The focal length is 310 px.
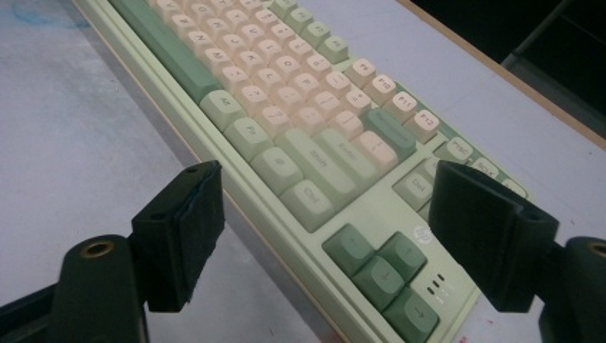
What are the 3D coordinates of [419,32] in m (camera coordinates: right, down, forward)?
(0.147, -0.175, 0.388)

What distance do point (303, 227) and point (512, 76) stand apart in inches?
17.04

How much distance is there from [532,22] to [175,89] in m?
1.648

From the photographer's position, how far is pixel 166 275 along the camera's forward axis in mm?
67

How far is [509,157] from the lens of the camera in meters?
0.277

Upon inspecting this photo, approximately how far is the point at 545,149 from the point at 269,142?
29.7cm

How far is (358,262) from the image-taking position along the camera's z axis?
13.6 centimetres

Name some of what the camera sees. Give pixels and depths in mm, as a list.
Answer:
- arrow keys (382, 273): 134 mm

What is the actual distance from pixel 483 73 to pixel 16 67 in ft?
1.412

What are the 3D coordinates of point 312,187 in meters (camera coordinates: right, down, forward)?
(0.005, 0.008, 0.150)

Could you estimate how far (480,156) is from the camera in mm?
199

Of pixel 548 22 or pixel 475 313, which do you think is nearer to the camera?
pixel 475 313

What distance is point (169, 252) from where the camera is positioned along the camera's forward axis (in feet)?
0.215

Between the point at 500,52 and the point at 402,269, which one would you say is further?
the point at 500,52

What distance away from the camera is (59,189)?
14.2 centimetres

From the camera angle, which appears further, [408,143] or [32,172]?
[408,143]

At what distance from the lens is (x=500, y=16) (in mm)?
1388

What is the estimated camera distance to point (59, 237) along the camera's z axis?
13.0cm
